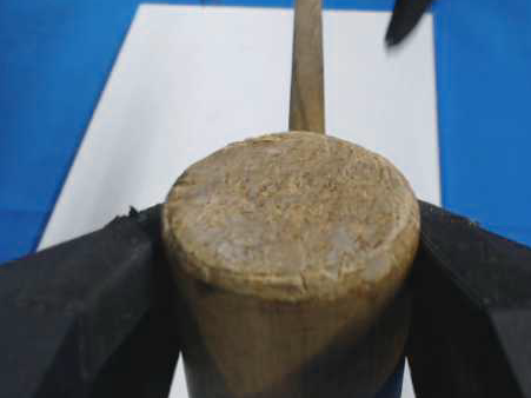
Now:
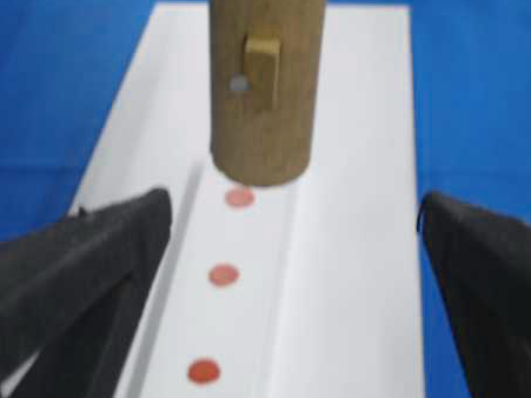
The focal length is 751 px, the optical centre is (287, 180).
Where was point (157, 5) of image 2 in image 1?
[142, 3]
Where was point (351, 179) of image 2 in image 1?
hidden
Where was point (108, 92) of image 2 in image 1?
[83, 112]
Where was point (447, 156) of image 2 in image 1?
[481, 201]
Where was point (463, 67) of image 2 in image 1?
[496, 87]
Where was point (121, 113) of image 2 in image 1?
[97, 140]
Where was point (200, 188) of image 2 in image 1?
hidden
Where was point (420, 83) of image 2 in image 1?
[447, 106]
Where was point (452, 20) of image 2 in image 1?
[483, 28]
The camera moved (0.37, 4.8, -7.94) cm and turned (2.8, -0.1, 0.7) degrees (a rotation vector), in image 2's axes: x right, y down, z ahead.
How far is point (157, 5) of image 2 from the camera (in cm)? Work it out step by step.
Same point in image 1: (142, 3)
Lens distortion: small
With the camera's turn undone = (142, 3) rotated by (-2.8, 0.1, -0.7) degrees = (143, 43)
Disparity in y = 43 - 5 = 38 px
Pixels from centre = 43 - 180 = -137 px
Depth = (focal length · move down - pixels from centre · move ahead) / disparity = (751 · 4.8 - (-137) · (-7.94)) / 38 = (3604.8 - 1087.78) / 38 = 2517.02 / 38 = 66.2 cm
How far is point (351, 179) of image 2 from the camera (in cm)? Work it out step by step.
Same point in image 1: hidden, so can't triangulate
Depth ≈ 48.8 cm
